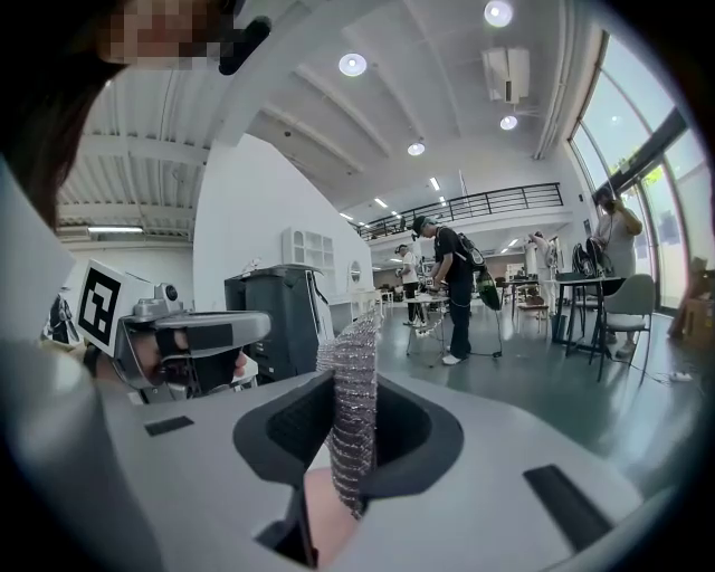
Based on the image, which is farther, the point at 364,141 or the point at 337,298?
the point at 364,141

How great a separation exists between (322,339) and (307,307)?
0.32 m

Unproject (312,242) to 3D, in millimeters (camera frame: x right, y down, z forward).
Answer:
(-694, -780, 2777)

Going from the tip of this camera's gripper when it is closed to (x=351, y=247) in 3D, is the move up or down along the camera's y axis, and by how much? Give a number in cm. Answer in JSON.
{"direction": "up", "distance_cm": 104.5}

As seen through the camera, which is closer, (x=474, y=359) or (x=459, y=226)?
(x=474, y=359)

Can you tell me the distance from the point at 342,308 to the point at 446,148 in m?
6.17

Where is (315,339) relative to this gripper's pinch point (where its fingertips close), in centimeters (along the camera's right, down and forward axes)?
(-30.7, 37.0, 126.2)

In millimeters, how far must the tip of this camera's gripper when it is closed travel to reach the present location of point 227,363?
140

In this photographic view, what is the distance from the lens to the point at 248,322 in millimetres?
136

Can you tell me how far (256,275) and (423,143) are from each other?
6.47 m

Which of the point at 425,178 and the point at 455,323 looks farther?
the point at 425,178

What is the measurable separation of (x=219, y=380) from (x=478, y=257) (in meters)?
1.84

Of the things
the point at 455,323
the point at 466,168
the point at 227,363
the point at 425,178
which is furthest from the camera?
the point at 425,178

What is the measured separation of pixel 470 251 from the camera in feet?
4.51

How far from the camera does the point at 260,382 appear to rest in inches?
44.10

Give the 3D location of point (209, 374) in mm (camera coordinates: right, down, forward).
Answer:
(-157, 94, 140)

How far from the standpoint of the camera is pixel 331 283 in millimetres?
3094

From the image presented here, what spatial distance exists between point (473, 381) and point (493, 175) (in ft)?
20.18

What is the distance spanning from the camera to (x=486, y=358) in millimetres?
1394

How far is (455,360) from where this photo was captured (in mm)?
1423

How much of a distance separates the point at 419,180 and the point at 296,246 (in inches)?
207.51

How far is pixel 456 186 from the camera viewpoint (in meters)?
5.38

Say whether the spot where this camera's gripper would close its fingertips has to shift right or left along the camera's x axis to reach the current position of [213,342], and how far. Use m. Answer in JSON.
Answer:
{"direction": "left", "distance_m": 0.108}

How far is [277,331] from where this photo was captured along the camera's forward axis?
1145 mm

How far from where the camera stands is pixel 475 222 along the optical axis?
4.20 m

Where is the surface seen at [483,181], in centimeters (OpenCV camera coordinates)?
(413.2, -340.8, 403.4)

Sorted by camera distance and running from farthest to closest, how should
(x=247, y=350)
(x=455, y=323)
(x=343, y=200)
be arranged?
(x=343, y=200)
(x=455, y=323)
(x=247, y=350)
